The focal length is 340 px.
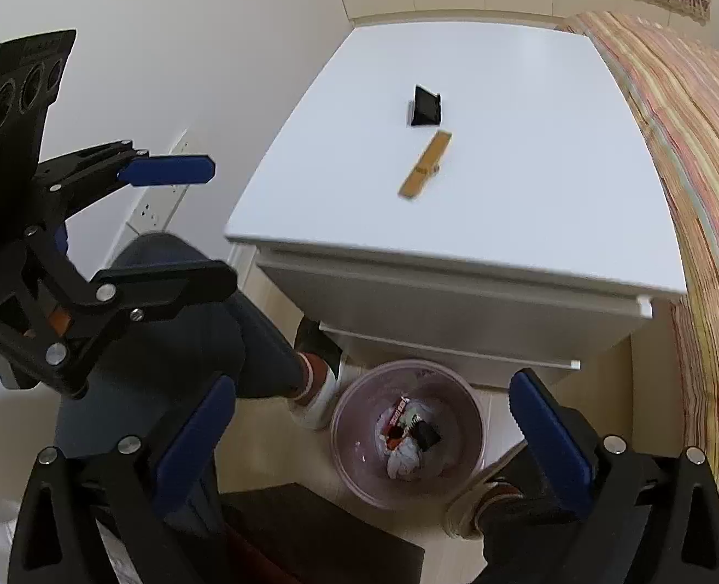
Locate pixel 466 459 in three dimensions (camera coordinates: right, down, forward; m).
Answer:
(0.160, 0.257, 0.450)

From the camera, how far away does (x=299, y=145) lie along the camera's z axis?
281 mm

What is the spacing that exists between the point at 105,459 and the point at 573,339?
0.329 metres

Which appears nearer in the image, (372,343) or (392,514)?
(372,343)

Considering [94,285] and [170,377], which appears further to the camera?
[170,377]

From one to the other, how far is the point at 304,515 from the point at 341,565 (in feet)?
0.425

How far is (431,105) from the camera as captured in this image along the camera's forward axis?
25.0 centimetres

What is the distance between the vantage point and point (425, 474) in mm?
529

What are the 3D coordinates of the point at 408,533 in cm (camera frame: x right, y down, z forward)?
(8.9, 45.7, 51.2)

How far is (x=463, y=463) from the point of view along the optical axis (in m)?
0.455

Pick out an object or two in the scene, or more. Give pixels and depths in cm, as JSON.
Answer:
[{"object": "table", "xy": [479, 211], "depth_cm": 20.4}, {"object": "waste bin", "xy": [405, 433], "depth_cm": 57.6}]

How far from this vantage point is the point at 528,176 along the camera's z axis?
0.206 meters

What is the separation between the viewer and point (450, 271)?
233 mm

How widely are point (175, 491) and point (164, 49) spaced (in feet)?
2.543

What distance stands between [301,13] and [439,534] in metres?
1.581

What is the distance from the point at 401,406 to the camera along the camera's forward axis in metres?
0.589

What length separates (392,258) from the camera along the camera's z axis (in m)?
0.220

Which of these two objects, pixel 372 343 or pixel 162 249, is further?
pixel 372 343
